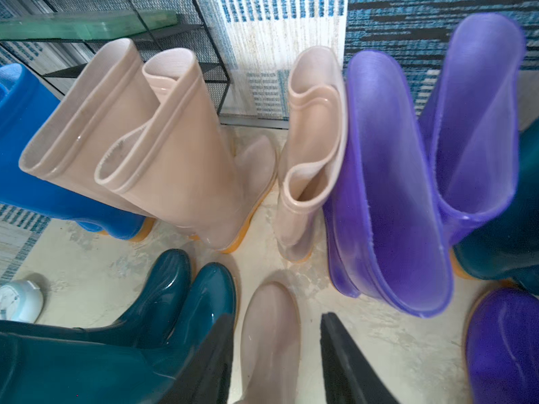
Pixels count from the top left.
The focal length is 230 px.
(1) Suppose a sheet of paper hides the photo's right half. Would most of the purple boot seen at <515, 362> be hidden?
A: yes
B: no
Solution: A: yes
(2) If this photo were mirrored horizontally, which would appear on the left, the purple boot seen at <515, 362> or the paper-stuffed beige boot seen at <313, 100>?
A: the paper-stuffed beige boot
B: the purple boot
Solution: B: the purple boot
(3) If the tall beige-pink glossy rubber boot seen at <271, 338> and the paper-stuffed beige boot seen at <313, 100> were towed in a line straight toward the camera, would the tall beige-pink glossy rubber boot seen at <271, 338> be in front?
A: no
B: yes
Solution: A: no
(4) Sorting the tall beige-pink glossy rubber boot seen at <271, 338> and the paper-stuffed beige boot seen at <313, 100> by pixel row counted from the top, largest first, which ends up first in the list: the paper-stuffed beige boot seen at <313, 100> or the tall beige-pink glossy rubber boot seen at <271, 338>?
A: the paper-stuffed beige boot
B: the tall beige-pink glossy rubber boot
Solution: B: the tall beige-pink glossy rubber boot
